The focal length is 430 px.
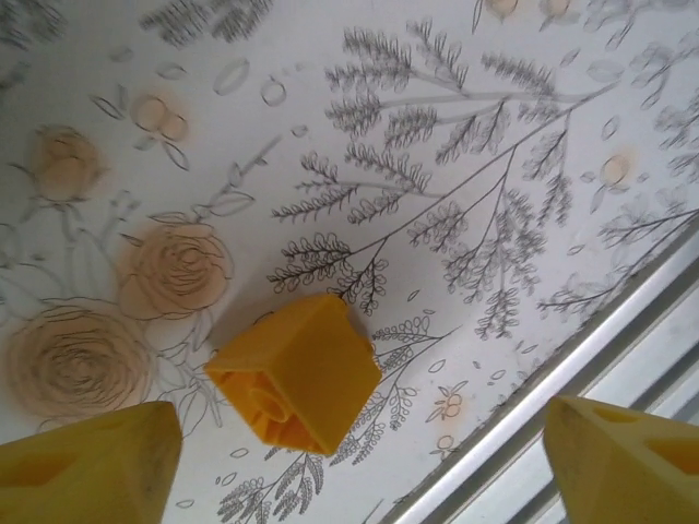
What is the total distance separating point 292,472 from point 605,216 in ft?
0.444

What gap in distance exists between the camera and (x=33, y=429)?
0.123 metres

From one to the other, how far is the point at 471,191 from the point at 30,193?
0.399 feet

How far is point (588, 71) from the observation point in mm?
128

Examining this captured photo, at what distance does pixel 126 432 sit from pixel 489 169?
0.376ft

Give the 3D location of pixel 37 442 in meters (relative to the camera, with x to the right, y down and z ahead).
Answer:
(-0.054, 0.031, 0.072)

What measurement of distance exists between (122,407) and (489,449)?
125 millimetres

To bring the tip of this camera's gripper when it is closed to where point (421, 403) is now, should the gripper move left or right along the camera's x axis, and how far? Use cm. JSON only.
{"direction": "right", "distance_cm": 2.1}

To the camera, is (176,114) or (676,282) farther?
(676,282)

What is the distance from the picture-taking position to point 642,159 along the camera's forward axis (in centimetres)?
13.8

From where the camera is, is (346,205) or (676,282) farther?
(676,282)

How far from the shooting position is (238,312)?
12.6 cm

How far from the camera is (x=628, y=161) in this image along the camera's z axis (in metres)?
0.137

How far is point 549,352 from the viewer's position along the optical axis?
150 millimetres

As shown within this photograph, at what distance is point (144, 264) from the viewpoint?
0.387 ft

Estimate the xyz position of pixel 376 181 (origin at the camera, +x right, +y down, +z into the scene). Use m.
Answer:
(0.007, -0.024, 0.124)

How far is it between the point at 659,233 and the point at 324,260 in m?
0.116

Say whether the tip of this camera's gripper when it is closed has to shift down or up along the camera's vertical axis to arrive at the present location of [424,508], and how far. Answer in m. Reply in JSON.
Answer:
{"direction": "down", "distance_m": 0.056}

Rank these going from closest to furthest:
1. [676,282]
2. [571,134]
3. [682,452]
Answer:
[682,452] < [571,134] < [676,282]

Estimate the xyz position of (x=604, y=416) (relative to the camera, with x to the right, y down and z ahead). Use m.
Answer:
(0.048, 0.029, 0.080)

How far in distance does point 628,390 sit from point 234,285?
0.492ft

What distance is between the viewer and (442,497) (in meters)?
0.156

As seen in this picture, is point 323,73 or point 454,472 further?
point 454,472

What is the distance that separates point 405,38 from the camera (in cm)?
11.6

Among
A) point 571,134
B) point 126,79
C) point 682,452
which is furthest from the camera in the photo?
point 571,134

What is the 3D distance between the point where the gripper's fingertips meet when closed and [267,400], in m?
0.035

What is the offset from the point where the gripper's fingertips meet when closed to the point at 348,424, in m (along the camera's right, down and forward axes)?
(-0.003, 0.009, 0.020)
